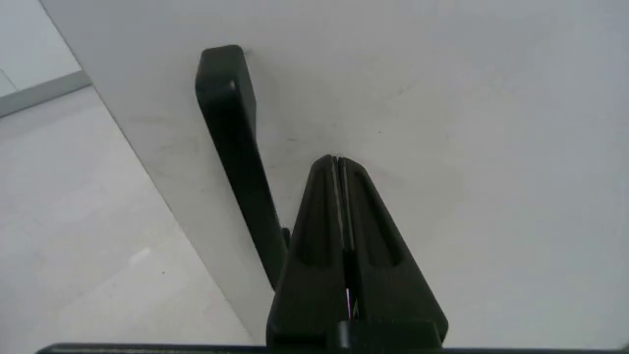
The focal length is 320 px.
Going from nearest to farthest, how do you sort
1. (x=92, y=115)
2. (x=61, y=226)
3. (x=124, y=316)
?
(x=124, y=316)
(x=61, y=226)
(x=92, y=115)

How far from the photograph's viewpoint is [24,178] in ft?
4.396

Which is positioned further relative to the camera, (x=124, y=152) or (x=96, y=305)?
(x=124, y=152)

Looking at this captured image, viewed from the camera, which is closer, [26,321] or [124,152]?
[26,321]

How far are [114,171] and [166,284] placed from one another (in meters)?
0.700

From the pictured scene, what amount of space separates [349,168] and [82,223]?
1288 mm

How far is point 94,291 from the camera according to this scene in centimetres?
87.6

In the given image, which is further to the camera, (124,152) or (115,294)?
(124,152)

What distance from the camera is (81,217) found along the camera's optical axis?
112.3 cm

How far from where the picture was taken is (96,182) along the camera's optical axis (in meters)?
1.277

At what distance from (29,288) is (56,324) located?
0.643 ft

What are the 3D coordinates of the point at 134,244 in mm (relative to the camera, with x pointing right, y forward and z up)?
(-557, 999, -214)

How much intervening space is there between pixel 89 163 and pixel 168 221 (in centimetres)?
63.5

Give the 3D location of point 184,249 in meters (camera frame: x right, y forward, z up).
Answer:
(-0.383, 0.961, -0.220)

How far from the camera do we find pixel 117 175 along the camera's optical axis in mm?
1298

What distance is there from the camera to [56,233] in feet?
3.529

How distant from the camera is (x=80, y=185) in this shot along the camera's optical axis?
1.272 meters

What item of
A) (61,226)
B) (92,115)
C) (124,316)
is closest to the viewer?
(124,316)

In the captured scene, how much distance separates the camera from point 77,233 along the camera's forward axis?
1065 millimetres

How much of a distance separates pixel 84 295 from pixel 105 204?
0.396 meters

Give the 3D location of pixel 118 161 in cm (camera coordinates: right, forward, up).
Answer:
(-83.5, 137.5, 6.3)

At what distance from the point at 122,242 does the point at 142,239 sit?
63 mm

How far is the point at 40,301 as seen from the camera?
2.857 feet
